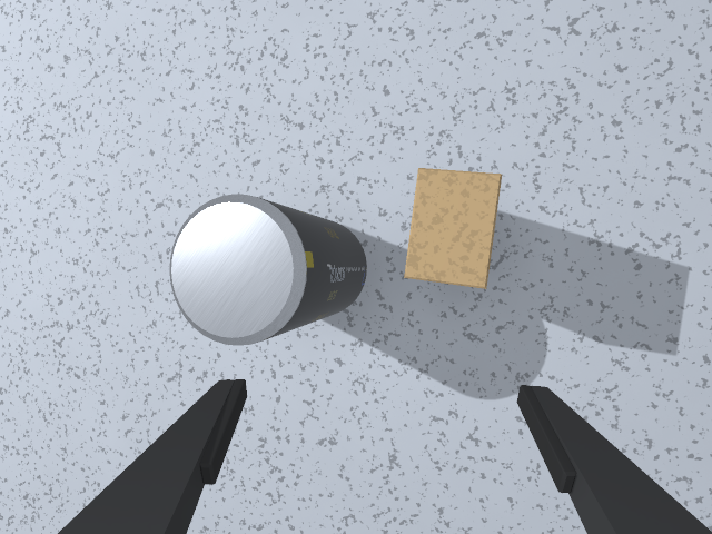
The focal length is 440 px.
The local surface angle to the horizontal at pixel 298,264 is 44°.
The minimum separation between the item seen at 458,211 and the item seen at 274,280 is 1.6 inches.
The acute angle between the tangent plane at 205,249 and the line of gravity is 90°.
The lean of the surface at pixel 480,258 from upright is 90°.
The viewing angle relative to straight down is 14°.
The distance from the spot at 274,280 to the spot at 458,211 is 3.2 inches.
